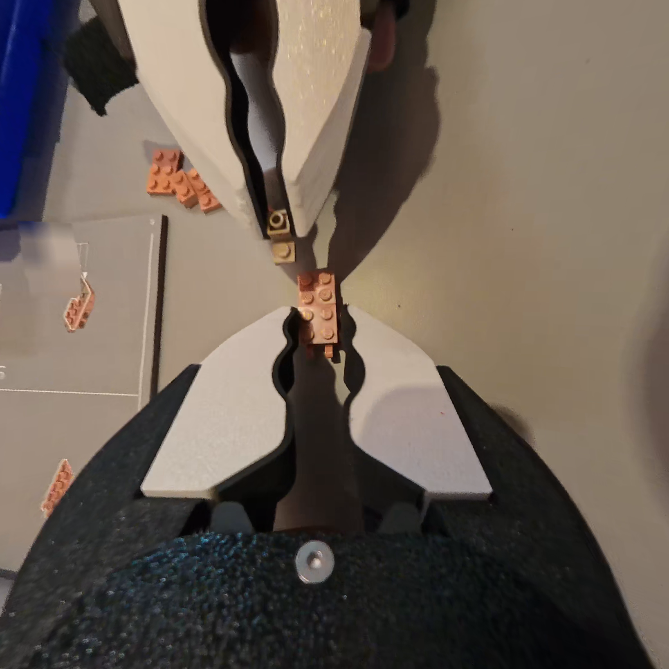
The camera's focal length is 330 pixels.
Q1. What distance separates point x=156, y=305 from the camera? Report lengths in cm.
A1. 16.1

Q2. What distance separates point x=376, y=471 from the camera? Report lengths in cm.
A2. 6.8

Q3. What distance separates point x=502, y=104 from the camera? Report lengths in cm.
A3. 14.6

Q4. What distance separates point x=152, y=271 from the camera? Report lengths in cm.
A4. 16.3

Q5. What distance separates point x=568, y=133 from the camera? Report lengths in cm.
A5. 14.0

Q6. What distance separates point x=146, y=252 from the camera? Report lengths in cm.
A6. 16.6

